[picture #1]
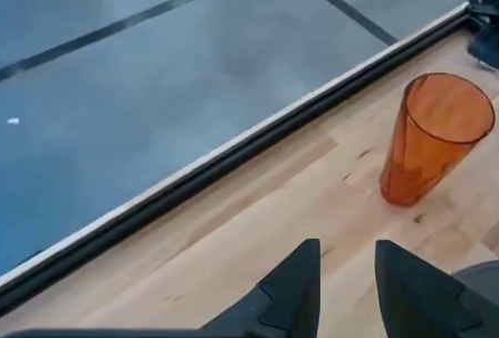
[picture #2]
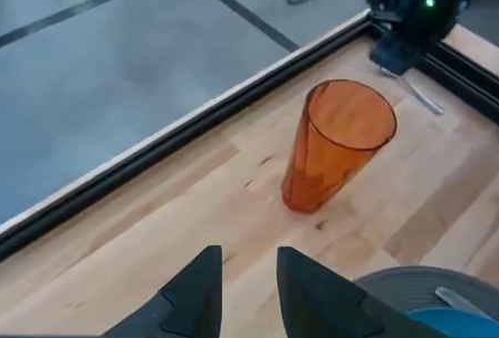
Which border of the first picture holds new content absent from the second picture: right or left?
left
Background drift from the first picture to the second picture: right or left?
left
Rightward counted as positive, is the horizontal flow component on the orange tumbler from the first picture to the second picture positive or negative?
negative
